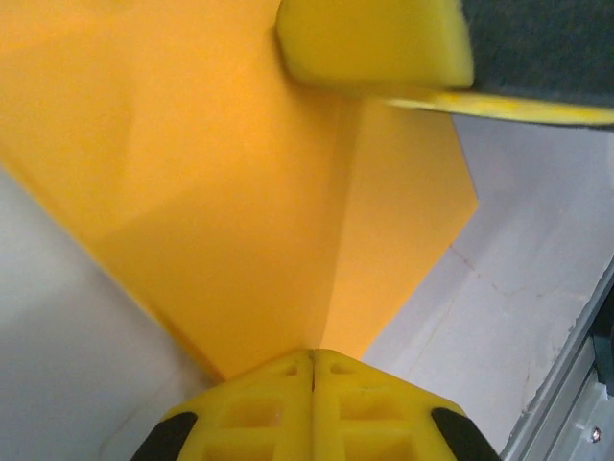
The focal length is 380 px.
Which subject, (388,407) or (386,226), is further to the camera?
(386,226)

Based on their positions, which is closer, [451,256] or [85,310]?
[85,310]

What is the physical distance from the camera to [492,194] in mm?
136

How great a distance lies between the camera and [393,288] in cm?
11.0

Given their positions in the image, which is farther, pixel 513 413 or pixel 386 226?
pixel 513 413

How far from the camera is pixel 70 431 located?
65mm

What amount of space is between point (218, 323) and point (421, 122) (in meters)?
0.077

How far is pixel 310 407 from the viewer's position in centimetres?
6.5

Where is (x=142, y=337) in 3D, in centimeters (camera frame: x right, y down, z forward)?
(-3.1, 2.0, 7.0)

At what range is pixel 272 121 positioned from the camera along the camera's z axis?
8.0 cm

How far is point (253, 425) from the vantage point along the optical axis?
6.9 centimetres

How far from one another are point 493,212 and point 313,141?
0.086 meters

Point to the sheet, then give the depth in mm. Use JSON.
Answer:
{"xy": [239, 191], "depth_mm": 78}

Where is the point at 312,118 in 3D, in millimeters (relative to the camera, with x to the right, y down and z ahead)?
(1, -25, 86)

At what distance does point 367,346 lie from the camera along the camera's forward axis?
107mm

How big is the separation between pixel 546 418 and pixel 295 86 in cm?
21.9

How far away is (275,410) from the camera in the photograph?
0.232 feet

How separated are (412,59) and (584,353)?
0.818ft
